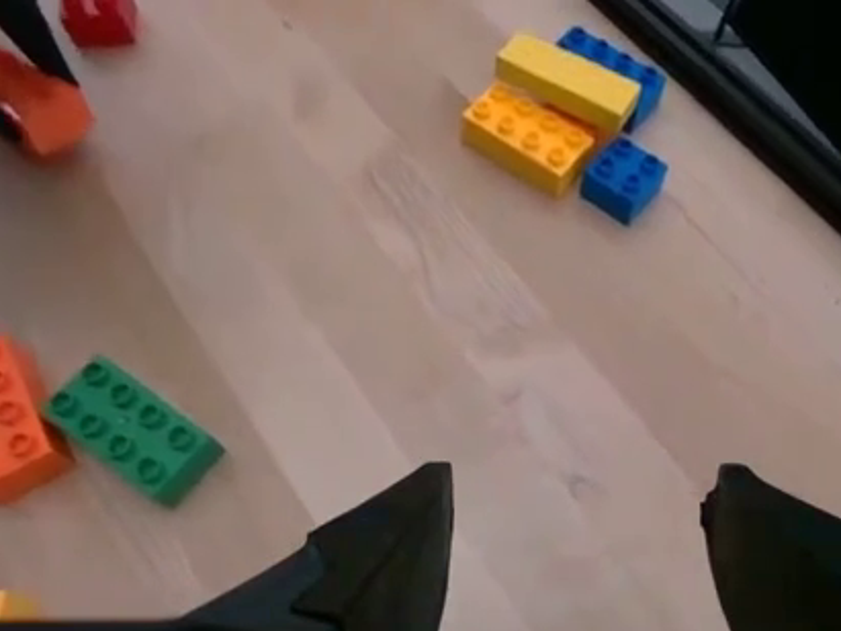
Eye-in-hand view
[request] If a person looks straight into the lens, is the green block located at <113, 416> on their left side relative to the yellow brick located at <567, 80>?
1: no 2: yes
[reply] 1
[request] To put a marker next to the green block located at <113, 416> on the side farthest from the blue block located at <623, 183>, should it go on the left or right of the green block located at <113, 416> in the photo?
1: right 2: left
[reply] 2
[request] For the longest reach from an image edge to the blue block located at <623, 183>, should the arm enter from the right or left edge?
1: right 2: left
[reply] 2
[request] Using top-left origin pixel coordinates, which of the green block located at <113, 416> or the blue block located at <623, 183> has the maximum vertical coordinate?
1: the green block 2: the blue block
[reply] 1
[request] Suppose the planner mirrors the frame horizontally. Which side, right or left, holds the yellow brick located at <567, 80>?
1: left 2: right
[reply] 1
